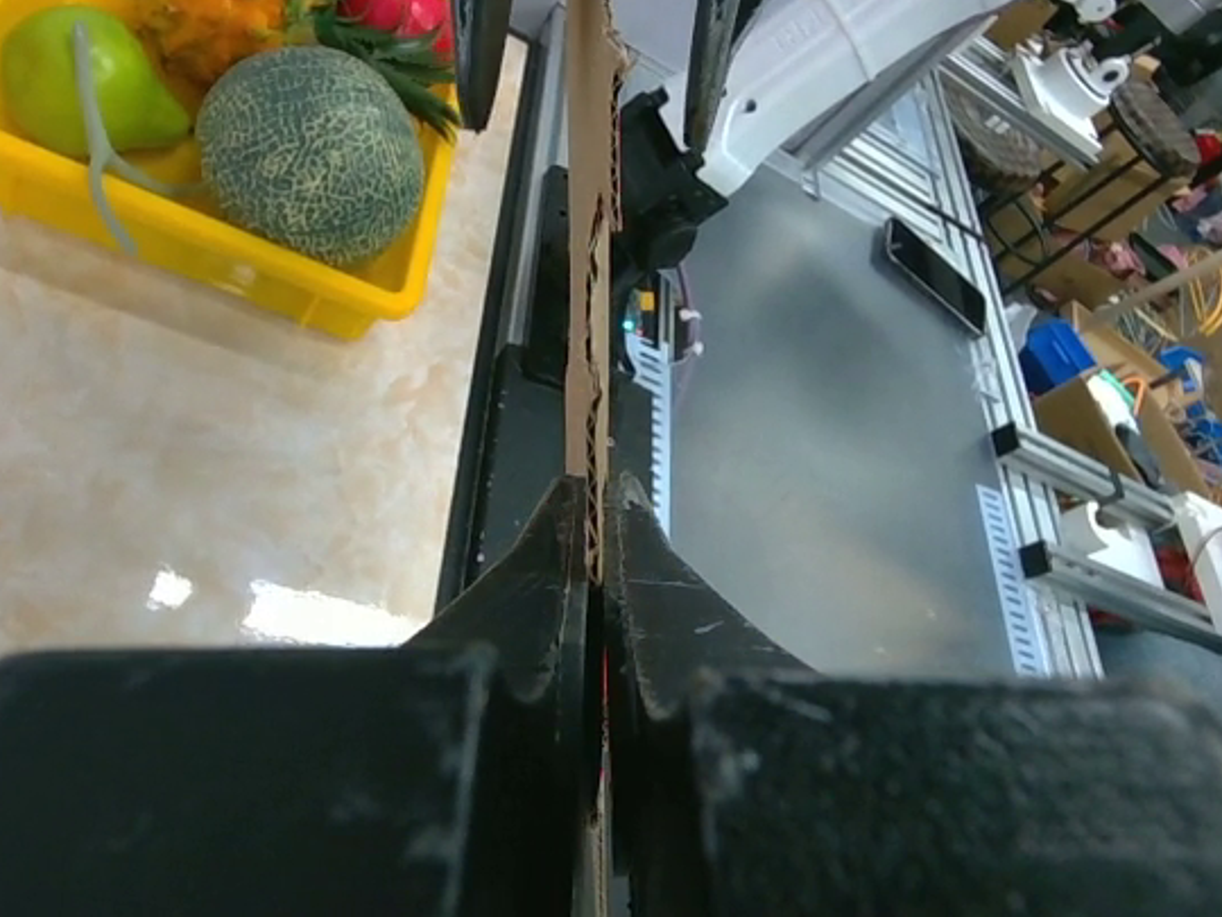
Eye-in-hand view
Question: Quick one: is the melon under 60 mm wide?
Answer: no

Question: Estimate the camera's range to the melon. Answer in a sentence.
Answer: The distance between the lens and the melon is 425 mm.

